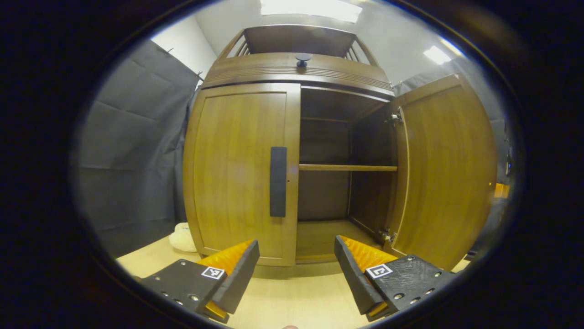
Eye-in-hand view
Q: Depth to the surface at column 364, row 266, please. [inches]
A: approximately 2.6 inches
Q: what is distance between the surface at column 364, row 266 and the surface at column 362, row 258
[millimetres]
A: approximately 12 millimetres
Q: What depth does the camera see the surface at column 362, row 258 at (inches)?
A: approximately 3.0 inches
